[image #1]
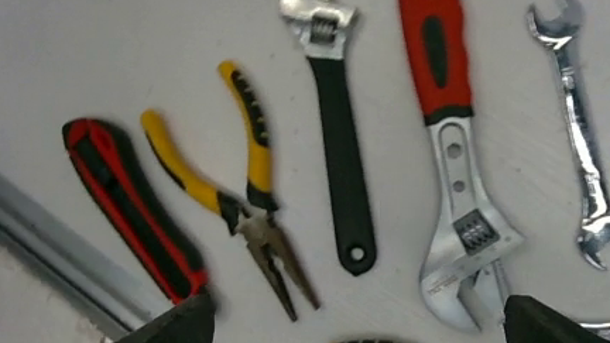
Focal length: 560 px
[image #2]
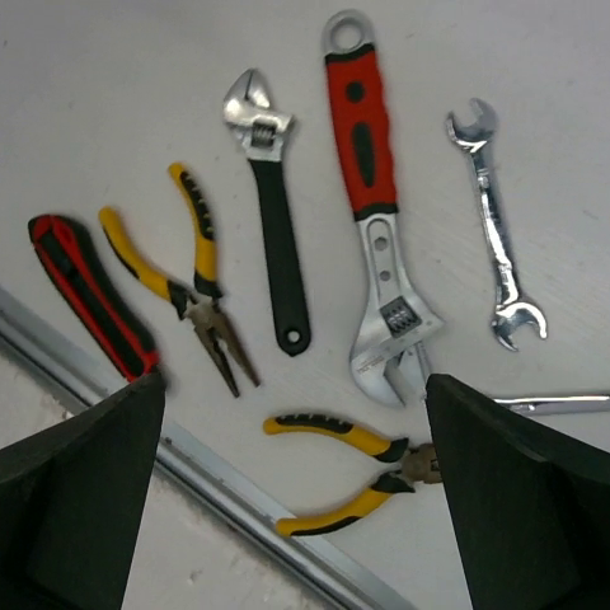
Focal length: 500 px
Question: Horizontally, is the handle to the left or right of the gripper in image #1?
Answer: left

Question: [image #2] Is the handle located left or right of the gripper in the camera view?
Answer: left

